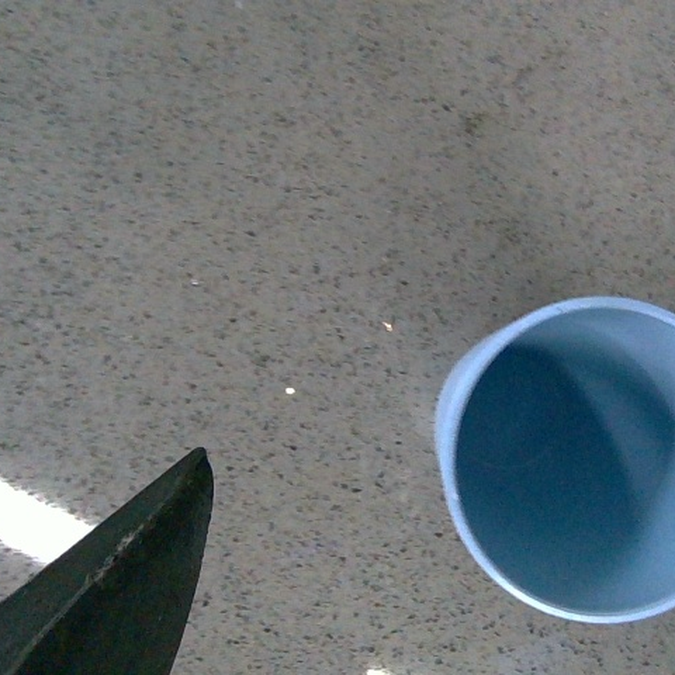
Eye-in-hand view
(1) How far is the fingertip position from the blue cup located at [573, 414]?
a. 15.0 centimetres
b. 25.9 centimetres
Solution: a
